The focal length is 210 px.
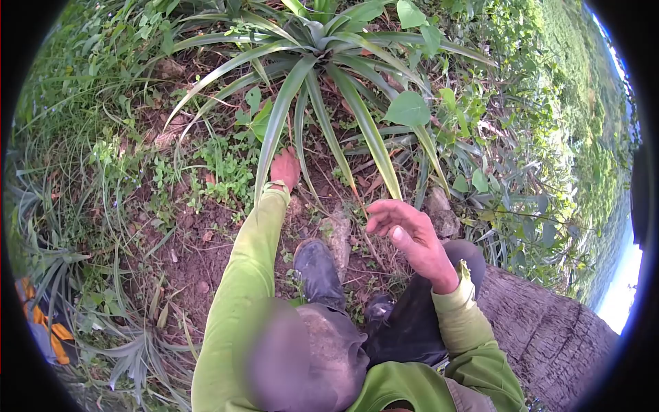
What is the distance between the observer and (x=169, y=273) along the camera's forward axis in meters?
0.489

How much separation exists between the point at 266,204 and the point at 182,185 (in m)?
0.299

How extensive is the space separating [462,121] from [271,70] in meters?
0.552

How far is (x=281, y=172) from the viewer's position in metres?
0.569

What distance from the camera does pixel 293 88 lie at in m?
0.393

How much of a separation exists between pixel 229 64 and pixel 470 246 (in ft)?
1.980

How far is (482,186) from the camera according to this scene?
0.517 metres

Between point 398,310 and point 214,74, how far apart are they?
0.662 m

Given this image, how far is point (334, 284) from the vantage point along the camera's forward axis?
1.722 feet

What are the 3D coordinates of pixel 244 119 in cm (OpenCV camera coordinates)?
(-23.5, -22.1, 54.5)

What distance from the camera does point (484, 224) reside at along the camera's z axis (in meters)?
0.775

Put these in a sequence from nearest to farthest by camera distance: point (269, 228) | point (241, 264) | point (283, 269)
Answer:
point (241, 264)
point (269, 228)
point (283, 269)

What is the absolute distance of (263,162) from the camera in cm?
35.4

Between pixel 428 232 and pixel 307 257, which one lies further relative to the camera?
pixel 307 257

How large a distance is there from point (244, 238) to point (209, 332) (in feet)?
0.595

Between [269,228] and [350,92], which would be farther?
[350,92]

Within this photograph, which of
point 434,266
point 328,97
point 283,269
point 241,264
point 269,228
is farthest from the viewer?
point 328,97

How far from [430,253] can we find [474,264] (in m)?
0.168

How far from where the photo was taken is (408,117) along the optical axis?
407mm

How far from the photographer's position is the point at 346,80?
539mm

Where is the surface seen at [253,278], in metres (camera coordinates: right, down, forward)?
(-0.112, 0.126, 0.294)

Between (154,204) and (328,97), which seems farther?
(328,97)

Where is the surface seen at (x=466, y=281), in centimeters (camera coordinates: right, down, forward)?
(22.3, 13.6, 26.1)
